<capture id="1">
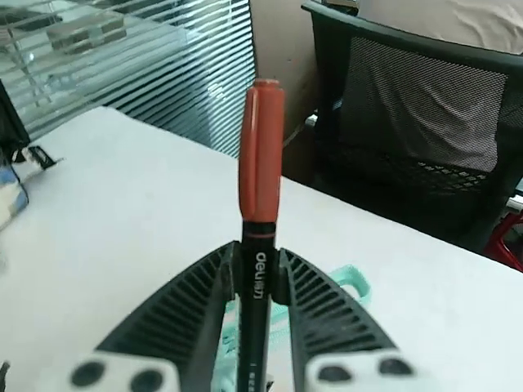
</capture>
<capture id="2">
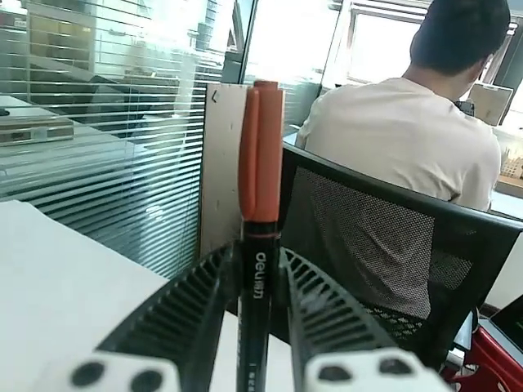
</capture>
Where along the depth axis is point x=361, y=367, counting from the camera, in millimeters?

79

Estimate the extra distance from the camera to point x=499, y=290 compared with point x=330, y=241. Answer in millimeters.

1146

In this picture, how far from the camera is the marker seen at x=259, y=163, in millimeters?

122

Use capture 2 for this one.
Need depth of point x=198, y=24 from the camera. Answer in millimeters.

1092

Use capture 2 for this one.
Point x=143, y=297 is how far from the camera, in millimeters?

540

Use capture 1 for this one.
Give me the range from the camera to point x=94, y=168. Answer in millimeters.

669

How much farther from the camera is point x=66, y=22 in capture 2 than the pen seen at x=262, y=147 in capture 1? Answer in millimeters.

674

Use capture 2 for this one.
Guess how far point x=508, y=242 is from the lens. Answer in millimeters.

547

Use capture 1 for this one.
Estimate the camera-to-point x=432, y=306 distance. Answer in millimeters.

468

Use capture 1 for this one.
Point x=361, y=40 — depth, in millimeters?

706

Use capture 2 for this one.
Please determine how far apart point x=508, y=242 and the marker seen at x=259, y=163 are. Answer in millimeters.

559

